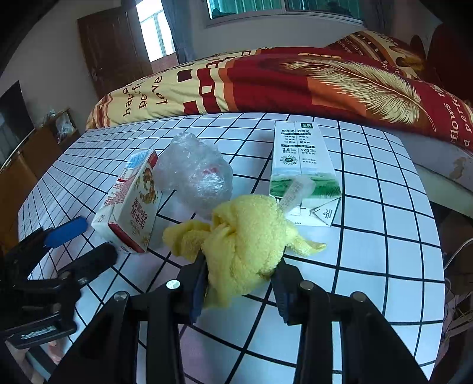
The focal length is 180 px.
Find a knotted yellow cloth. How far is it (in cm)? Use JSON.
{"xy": [245, 240], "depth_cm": 8.6}
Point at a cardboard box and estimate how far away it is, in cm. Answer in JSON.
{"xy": [125, 218], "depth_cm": 12.9}
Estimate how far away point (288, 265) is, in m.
0.094
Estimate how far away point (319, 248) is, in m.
0.124
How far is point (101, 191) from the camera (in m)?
0.243
